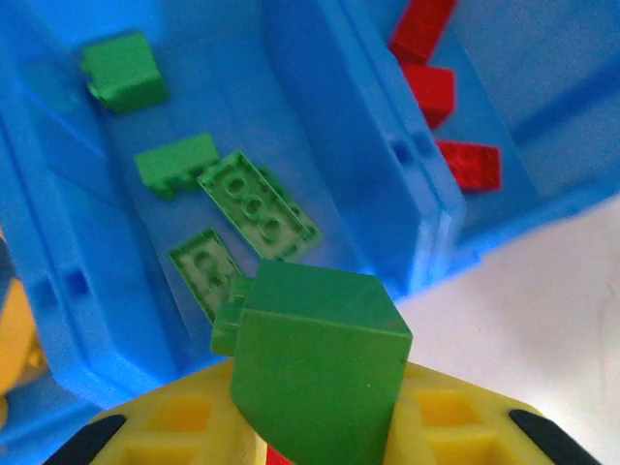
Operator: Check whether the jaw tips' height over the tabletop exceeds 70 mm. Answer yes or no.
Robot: Yes.
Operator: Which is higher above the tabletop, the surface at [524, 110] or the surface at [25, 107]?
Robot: surface at [25, 107]
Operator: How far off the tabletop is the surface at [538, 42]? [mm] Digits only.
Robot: 62
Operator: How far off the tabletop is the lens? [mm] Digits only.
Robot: 264
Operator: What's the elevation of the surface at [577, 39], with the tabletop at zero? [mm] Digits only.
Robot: 83
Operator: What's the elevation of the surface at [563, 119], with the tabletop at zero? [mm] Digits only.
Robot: 53
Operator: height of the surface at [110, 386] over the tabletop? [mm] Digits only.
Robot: 102
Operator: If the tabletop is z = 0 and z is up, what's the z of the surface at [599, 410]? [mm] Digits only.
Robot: 0
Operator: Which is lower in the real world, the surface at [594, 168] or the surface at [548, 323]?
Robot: surface at [548, 323]
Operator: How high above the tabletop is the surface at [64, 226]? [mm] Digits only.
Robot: 113
